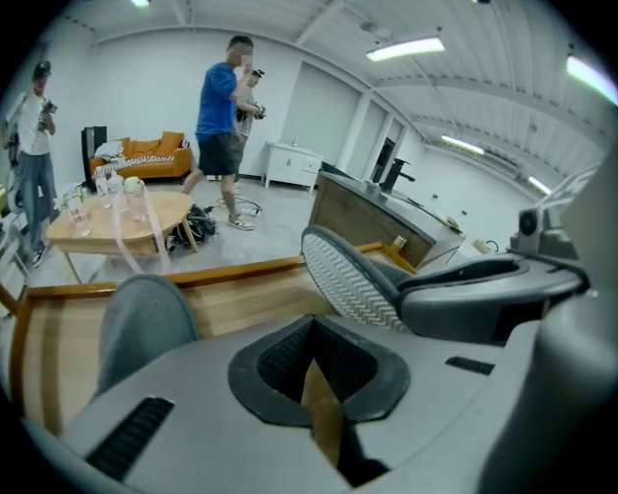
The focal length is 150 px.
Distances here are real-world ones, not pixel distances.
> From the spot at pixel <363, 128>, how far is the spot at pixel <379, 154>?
Roughly 2.8 ft
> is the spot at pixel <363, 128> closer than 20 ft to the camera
Yes
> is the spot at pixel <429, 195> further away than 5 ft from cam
Yes
